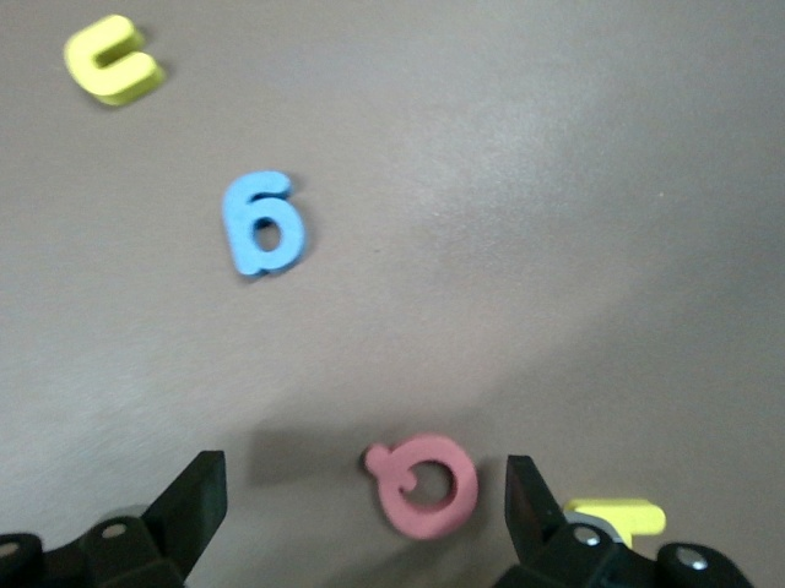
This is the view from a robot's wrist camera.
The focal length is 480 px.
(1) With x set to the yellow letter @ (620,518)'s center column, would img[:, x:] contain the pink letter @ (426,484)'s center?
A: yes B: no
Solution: B
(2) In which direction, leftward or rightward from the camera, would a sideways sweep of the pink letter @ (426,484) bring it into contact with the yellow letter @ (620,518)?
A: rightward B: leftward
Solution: A
